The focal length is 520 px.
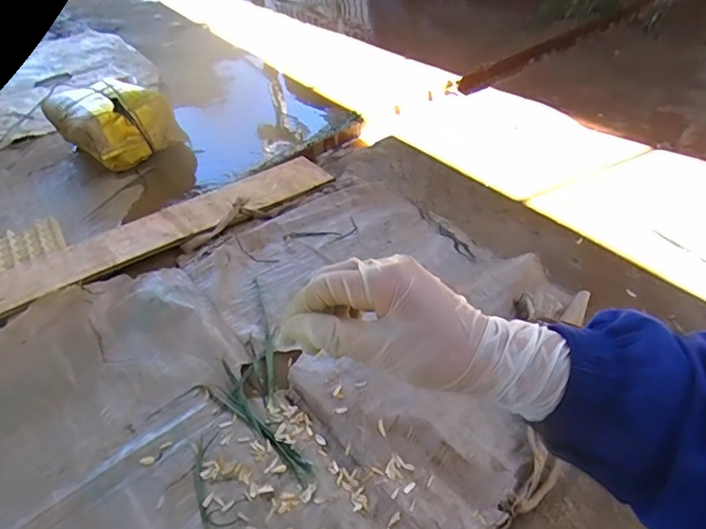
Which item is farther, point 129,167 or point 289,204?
point 129,167

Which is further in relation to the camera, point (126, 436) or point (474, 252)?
point (474, 252)

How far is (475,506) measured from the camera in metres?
0.73

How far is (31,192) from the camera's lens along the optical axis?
1.51 m

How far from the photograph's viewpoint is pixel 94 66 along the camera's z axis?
2.21 meters

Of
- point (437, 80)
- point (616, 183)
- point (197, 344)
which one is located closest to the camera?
point (197, 344)

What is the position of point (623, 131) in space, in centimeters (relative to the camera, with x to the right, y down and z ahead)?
(74.1, -36.3, 143.0)

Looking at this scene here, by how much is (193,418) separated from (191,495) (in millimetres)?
137

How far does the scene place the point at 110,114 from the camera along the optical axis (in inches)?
56.63

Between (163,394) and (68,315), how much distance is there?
279mm

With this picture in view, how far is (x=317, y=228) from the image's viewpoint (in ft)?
4.15

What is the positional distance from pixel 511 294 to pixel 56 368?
85.8 cm

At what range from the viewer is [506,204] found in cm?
124.6

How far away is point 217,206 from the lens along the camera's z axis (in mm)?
1303

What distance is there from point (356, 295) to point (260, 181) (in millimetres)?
1162

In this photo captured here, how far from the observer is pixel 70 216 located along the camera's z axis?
56.62 inches

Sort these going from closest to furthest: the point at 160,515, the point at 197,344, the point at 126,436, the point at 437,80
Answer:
the point at 160,515
the point at 126,436
the point at 197,344
the point at 437,80

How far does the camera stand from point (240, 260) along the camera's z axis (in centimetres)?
118.2

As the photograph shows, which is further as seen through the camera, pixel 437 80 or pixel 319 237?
pixel 437 80

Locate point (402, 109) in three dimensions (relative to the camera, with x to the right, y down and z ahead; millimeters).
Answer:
(183, -567, 1916)

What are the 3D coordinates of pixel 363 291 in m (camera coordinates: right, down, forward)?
(0.006, 0.015, 0.282)

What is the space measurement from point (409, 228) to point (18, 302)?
0.85 metres

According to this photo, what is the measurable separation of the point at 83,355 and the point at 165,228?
1.235 feet
